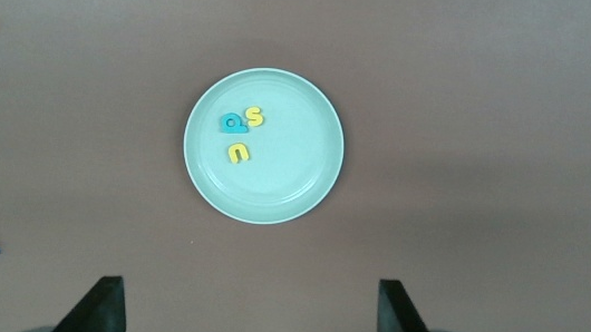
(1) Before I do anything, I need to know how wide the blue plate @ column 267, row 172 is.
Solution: Roughly 19.7 centimetres.
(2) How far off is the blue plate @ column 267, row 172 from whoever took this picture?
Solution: It's roughly 56.3 centimetres from the lens.
